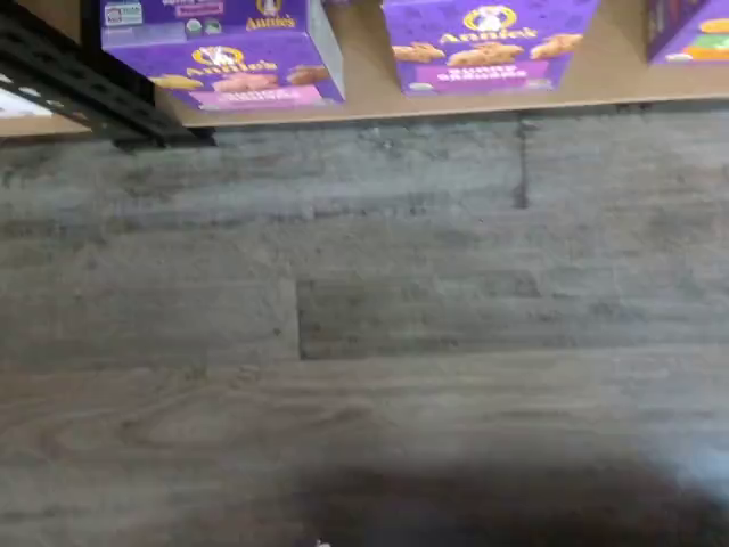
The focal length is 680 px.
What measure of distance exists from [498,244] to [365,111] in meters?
0.187

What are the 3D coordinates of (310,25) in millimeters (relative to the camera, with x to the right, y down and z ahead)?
(-42, -169, 450)

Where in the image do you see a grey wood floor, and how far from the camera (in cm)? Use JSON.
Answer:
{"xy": [365, 342], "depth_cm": 70.3}

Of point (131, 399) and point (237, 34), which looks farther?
point (131, 399)

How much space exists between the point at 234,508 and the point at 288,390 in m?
0.135

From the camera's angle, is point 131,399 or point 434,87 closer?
point 434,87

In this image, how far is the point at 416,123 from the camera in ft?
2.310

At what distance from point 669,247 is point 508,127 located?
196mm

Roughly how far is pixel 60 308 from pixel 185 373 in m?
0.153

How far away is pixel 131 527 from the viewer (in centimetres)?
72.7

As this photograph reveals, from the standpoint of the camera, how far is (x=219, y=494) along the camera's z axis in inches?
28.25

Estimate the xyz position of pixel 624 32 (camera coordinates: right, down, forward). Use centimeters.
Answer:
(22.2, -22.5, 61.5)

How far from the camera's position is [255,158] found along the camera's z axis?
722 mm

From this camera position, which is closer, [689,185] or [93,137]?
[689,185]

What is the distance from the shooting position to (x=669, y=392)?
2.192 ft

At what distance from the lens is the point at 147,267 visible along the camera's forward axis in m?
0.731

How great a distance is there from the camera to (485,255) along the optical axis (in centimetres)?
69.1

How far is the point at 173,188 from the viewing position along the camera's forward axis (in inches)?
28.77
